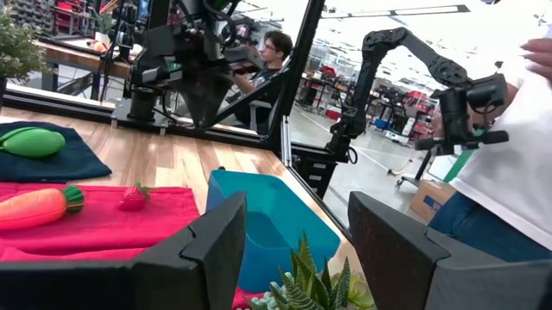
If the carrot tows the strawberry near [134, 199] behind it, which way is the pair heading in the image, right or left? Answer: Left.
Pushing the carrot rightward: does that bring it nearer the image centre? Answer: Yes.
